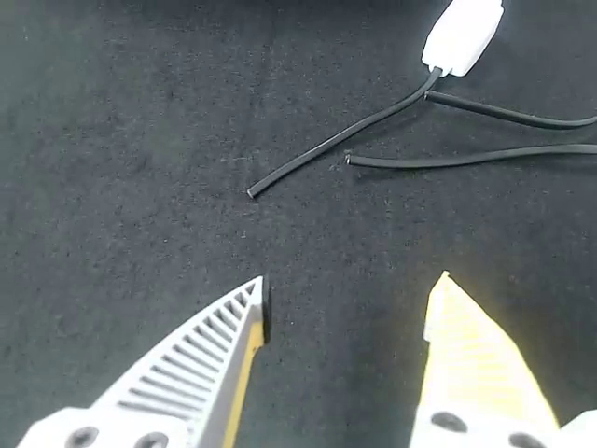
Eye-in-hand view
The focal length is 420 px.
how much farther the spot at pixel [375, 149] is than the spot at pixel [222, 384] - 5.4 inches
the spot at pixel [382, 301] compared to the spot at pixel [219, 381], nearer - the spot at pixel [219, 381]
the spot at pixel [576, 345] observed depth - 6.9 inches
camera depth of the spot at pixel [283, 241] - 8.0 inches
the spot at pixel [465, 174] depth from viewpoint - 8.5 inches
